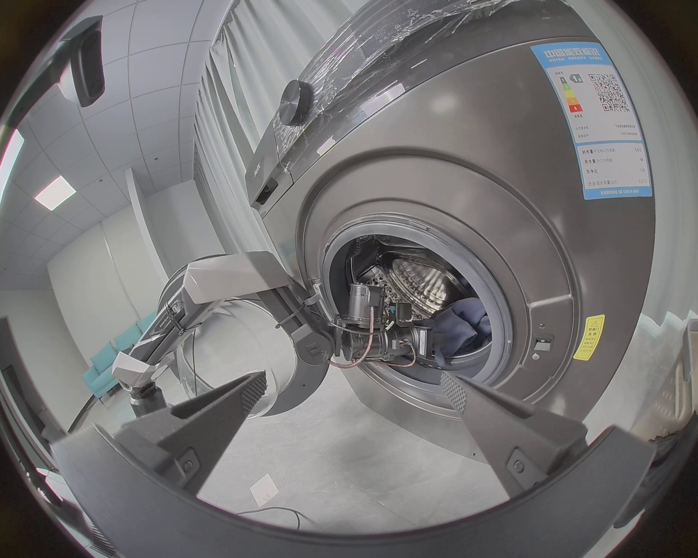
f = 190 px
Pixel (315,295) lies at roughly 409 mm from the camera.
Looking through the camera, pixel (327,291) is about 377 mm away.
Pixel (354,408) and pixel (327,291) sit about 542 mm from each other.
The picture puts pixel (354,408) at a depth of 635 mm.
The range from the camera to pixel (293,168) is 248 mm.
Pixel (214,349) lies at roughly 372 mm from the camera.
